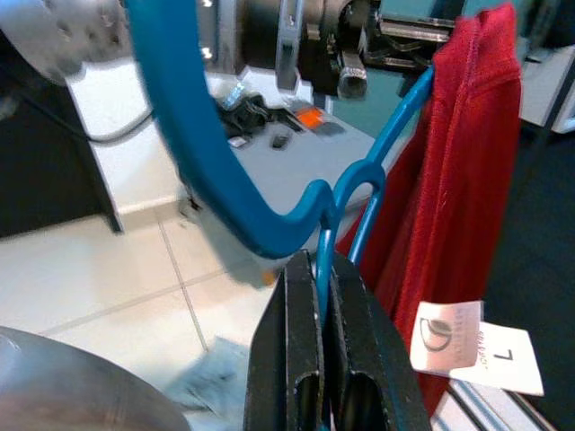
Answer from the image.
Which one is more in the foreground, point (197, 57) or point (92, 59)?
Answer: point (197, 57)
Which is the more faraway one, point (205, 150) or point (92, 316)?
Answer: point (92, 316)
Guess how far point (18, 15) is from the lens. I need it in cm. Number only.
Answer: 17.7
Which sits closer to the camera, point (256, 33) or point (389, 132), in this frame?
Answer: point (389, 132)
